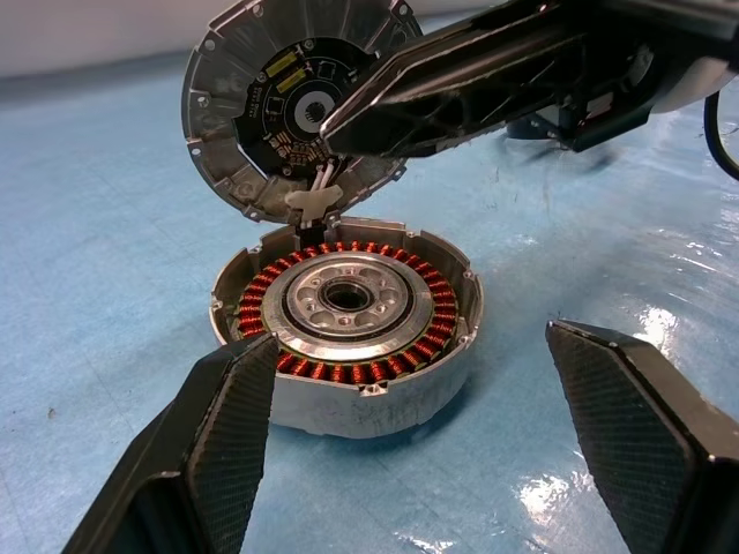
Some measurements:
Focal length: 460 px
Q1. Find the real distance, not the image one, between the point at (710,51) and the upright lid at (278,104).
(A) 11.6 cm (B) 7.5 cm (C) 17.7 cm
A1. A

Q2. how far away is the upright lid at (278,104) from the camera in this shot
(A) 14.9 cm (B) 25.0 cm
A2. A

Q3. Distance of the point at (134,316) from the lens?
(A) 28.5 cm (B) 18.8 cm (C) 43.2 cm
A3. B

Q4. Check if the point at (184,324) is closer to camera than the point at (398,533).
(A) No (B) Yes
A4. A

